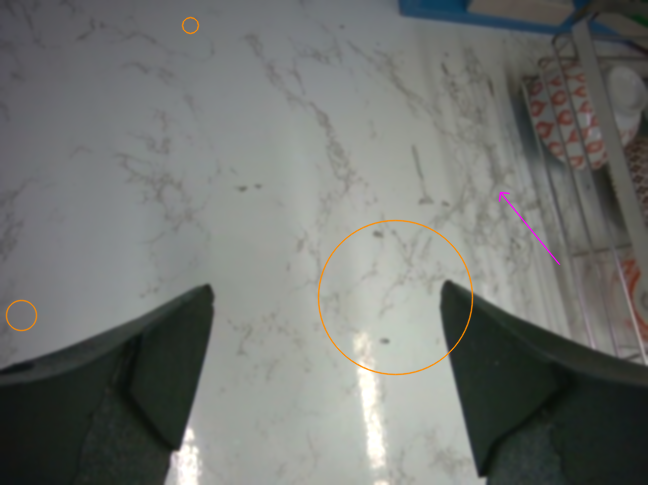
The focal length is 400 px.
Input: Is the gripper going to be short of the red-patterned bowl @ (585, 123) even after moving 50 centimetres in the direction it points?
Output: Nope
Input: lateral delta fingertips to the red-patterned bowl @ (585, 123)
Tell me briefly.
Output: Around 24.3 centimetres right.
